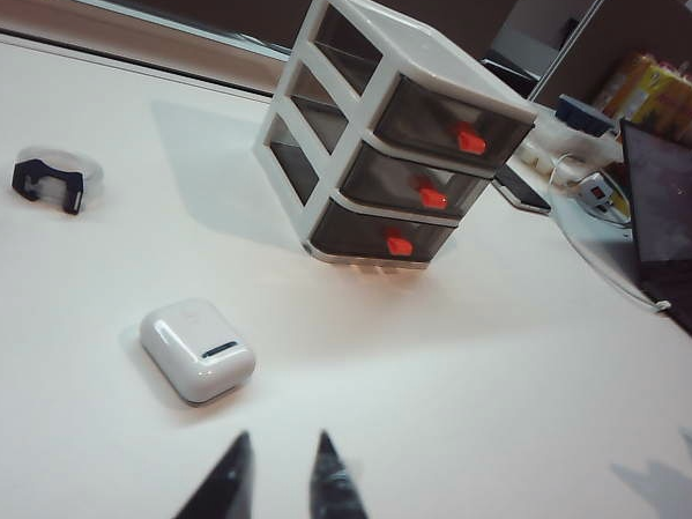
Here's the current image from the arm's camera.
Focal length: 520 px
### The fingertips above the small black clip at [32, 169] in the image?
No.

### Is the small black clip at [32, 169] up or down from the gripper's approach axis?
It's down in the gripper's frame.

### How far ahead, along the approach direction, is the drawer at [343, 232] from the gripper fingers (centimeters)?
Estimated 27.8 centimeters.

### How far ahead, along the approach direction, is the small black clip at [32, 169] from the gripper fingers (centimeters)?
Estimated 22.2 centimeters.

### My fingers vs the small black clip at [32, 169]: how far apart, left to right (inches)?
Probably 6.7 inches to the left.

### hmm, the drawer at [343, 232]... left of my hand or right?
I'd say right.

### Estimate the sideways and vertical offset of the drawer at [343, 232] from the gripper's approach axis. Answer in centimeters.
It's 1.2 centimeters to the right and 10.2 centimeters down.

